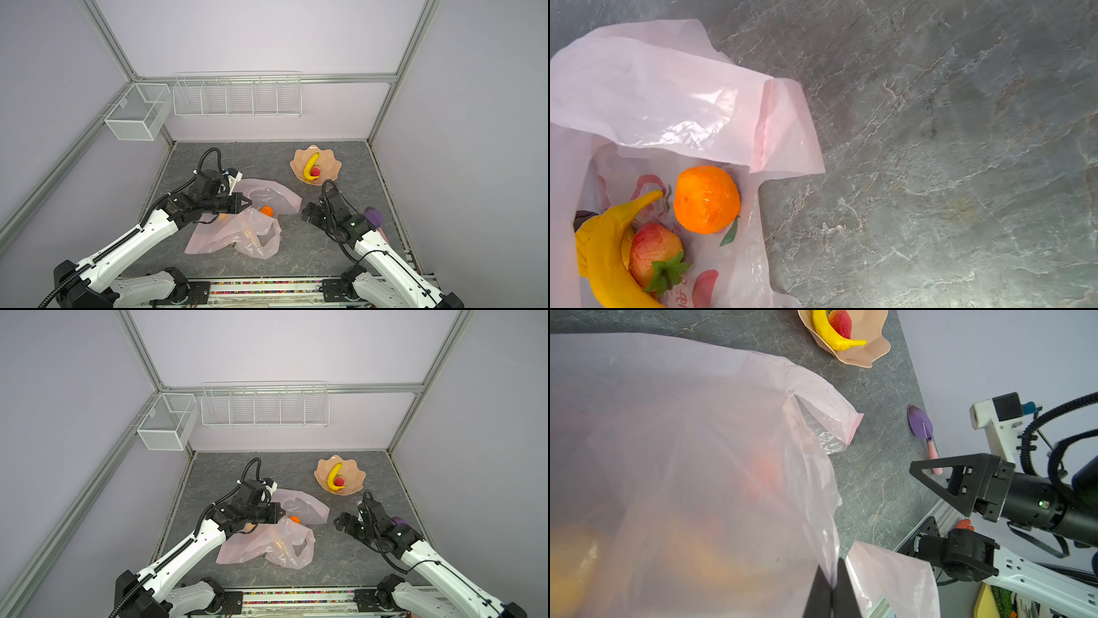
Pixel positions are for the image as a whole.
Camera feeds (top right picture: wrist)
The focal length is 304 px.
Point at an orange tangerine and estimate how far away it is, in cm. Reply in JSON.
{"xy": [706, 199], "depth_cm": 26.3}
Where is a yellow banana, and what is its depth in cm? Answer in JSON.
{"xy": [615, 269], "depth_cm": 28.3}
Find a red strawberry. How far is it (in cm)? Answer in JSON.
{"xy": [653, 248], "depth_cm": 29.9}
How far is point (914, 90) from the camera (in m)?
0.209
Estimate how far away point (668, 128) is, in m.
0.164
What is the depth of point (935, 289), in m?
0.204
